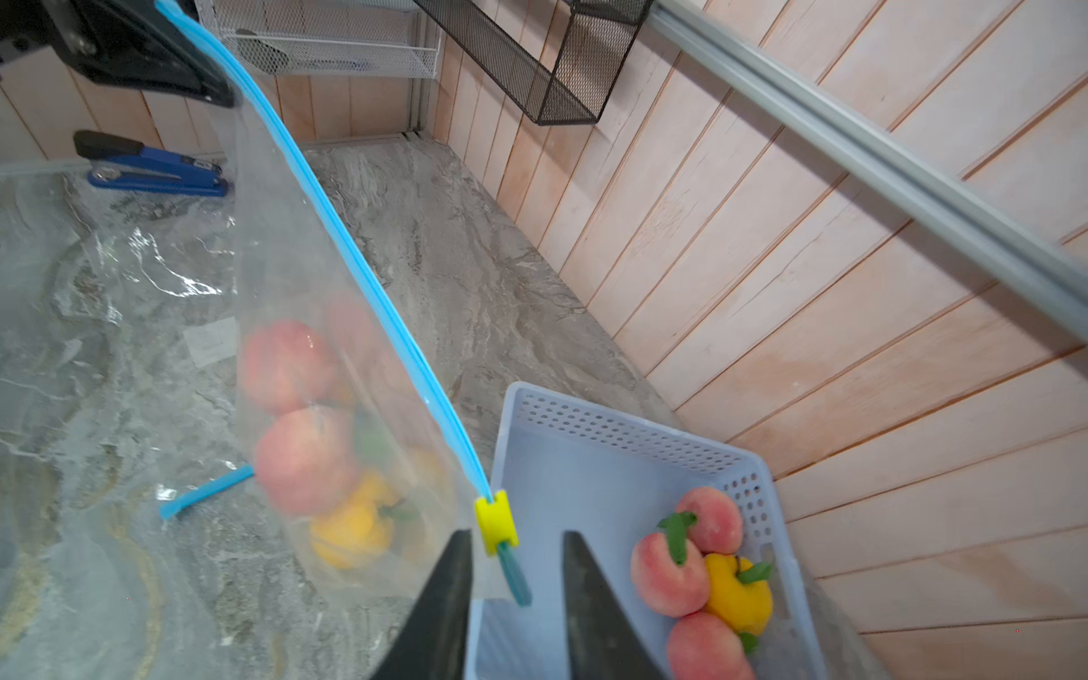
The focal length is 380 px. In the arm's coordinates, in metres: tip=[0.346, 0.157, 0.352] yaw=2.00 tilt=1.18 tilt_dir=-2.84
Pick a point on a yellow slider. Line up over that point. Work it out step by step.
Yellow slider: pixel (496, 524)
Spot straight below the gripper: (514, 560)
Offset right in the picture ≈ -0.007 m
Offset up in the picture ≈ 0.007 m
Picture right, in the arm's axes = (cos(yaw), sin(yaw)) = (cos(2.00), sin(2.00)) = (-0.416, 0.909)
Picture up, in the arm's axes = (-sin(yaw), cos(yaw)) = (-0.909, -0.416)
Move = offset right * picture right + offset up * picture up = -0.007 * (-0.416, 0.909) + 0.007 * (-0.909, -0.416) = (-0.003, -0.009) m
Goal = tip + move = (0.346, 0.157) + (-0.003, -0.009) = (0.343, 0.148) m
Length of the move = sqrt((-0.003)^2 + (-0.009)^2) = 0.009 m
Lined up before the move (within 0.02 m)? 0.009 < 0.02, so yes
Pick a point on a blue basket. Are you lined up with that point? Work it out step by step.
Blue basket: pixel (619, 424)
Spot straight below the gripper: (514, 560)
Offset right in the picture ≈ 0.199 m
Offset up in the picture ≈ 0.196 m
Picture right, in the arm's axes = (cos(yaw), sin(yaw)) = (cos(2.00), sin(2.00)) = (-0.416, 0.909)
Picture up, in the arm's axes = (-sin(yaw), cos(yaw)) = (-0.909, -0.416)
Move = offset right * picture right + offset up * picture up = 0.199 * (-0.416, 0.909) + 0.196 * (-0.909, -0.416) = (-0.261, 0.099) m
Goal = tip + move = (0.346, 0.157) + (-0.261, 0.099) = (0.085, 0.256) m
Length of the move = sqrt((-0.261)^2 + 0.099^2) = 0.279 m
Lined up (within 0.02 m)? 0.279 >= 0.02, so no
